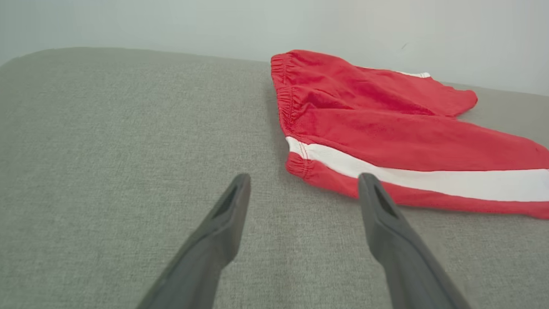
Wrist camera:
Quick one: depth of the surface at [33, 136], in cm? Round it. roughly 26 cm
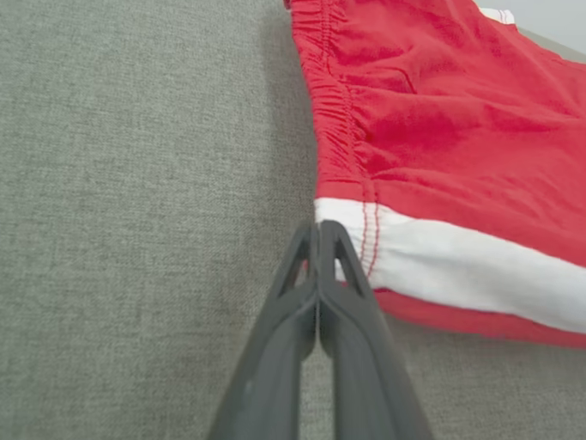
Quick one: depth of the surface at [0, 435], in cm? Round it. roughly 11 cm
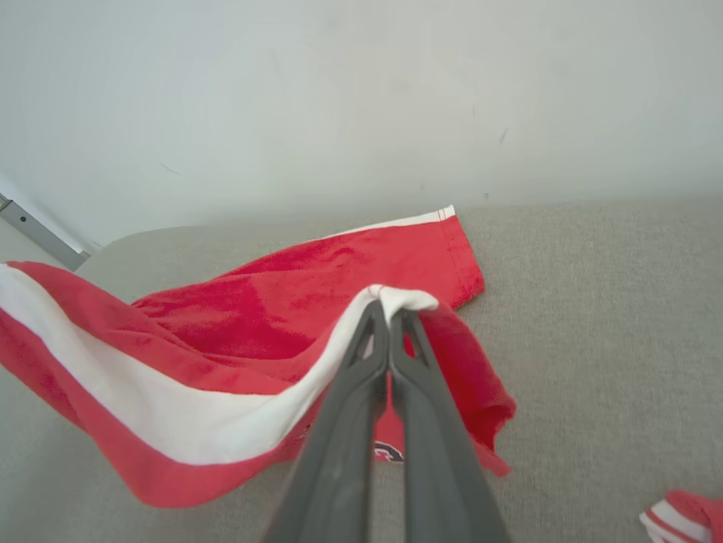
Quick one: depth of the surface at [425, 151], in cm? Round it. roughly 48 cm
